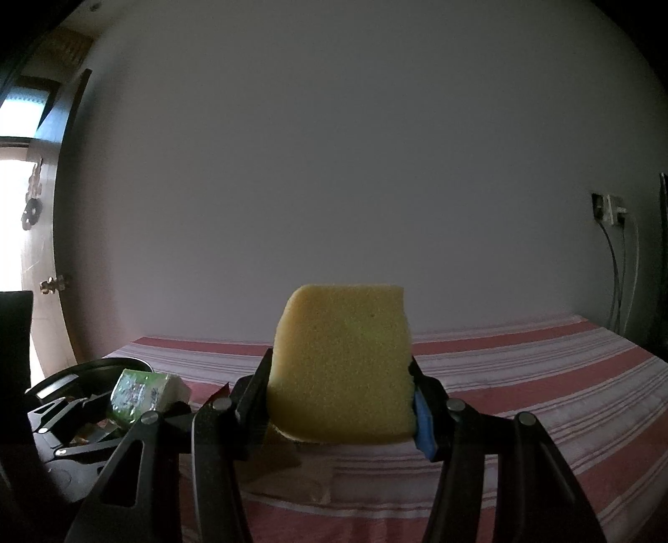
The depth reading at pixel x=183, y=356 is 45.7 centimetres.
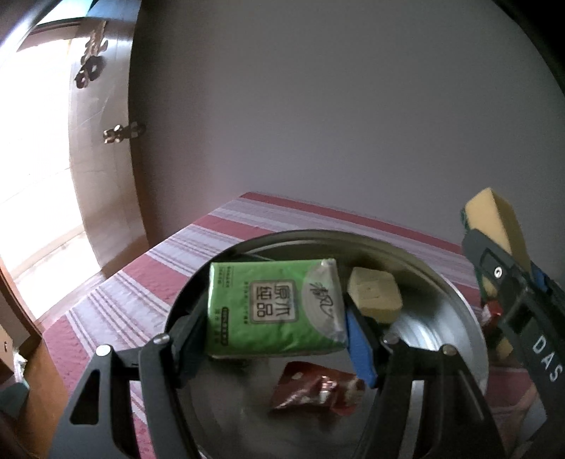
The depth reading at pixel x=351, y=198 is 48.3 centimetres.
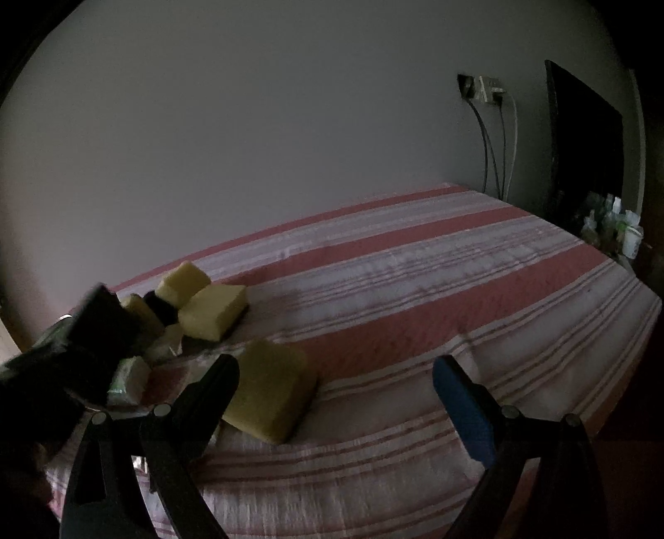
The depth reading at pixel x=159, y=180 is 41.3 centimetres.
